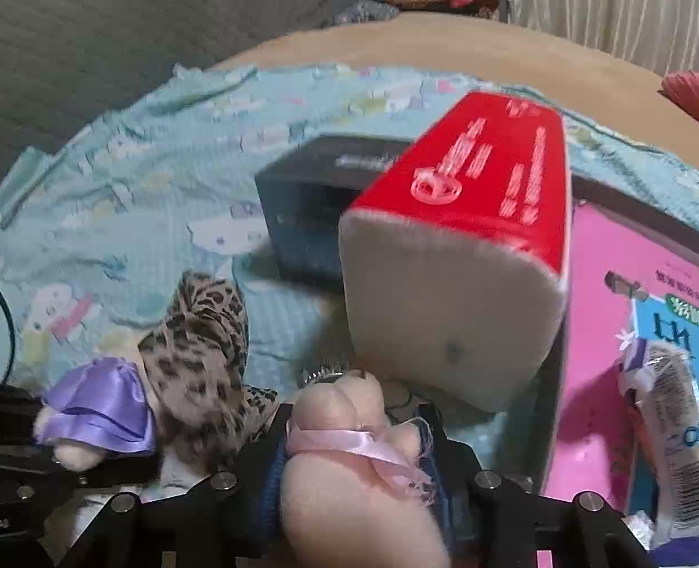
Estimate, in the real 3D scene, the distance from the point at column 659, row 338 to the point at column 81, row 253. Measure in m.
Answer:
0.431 metres
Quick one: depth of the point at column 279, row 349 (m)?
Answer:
0.174 metres
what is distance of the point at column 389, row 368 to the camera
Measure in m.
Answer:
0.149 metres
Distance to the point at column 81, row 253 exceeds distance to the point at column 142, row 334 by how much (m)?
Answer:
0.059 metres
